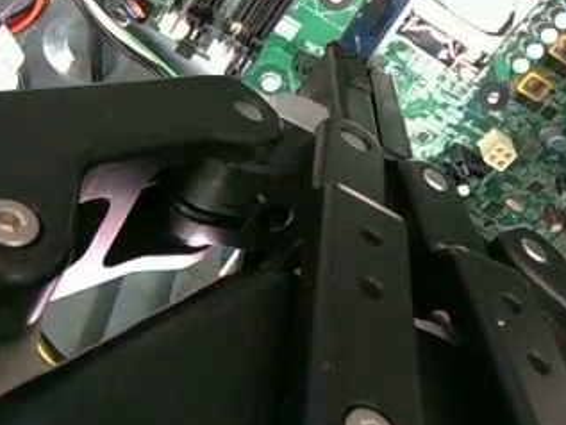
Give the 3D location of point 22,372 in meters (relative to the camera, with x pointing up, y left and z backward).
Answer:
(-0.016, 0.026, -0.073)

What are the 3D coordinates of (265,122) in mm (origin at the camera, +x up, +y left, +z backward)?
(15, 3, -113)

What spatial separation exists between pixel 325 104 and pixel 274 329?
0.237ft

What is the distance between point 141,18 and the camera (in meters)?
0.255

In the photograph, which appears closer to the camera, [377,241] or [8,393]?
[8,393]

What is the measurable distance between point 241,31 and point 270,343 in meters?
0.197

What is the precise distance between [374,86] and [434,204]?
0.154 feet

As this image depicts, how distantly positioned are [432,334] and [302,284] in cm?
2.1

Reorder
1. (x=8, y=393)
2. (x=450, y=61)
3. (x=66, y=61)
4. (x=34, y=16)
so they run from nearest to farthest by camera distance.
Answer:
1. (x=8, y=393)
2. (x=34, y=16)
3. (x=450, y=61)
4. (x=66, y=61)

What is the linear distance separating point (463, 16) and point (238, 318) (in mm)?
203

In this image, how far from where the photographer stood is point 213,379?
7.4 centimetres

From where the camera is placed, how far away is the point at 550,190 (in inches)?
11.90

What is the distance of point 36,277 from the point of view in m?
0.072

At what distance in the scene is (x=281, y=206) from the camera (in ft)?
0.364

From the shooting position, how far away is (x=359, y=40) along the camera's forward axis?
26.4 centimetres

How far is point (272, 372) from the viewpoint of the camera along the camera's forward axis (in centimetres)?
7.8

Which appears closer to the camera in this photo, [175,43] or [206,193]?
[206,193]

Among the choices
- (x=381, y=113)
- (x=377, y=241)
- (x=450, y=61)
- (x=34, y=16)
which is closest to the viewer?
(x=377, y=241)

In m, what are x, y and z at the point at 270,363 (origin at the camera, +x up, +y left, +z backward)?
(-0.016, 0.001, -0.079)

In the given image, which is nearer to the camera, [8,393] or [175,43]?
[8,393]

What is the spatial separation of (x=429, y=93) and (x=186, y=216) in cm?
18.6

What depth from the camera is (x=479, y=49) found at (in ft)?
0.847

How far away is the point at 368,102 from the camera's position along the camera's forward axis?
5.86 inches
